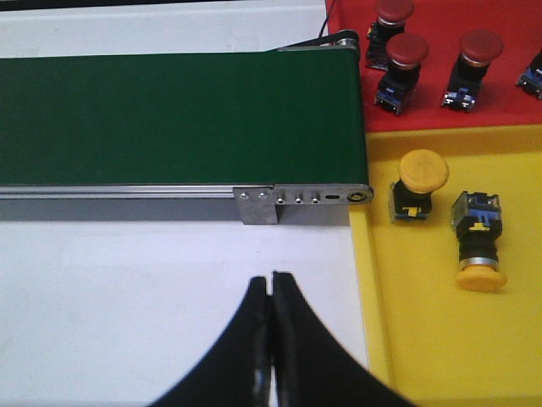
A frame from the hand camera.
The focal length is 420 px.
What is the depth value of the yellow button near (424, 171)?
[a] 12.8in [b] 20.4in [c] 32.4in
a
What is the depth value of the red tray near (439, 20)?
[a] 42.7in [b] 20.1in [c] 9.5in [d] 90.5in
b
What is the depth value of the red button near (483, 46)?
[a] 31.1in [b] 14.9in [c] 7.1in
b
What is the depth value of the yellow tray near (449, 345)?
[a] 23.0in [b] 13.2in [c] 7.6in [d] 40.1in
b
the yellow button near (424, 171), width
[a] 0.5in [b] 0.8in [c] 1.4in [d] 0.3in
c
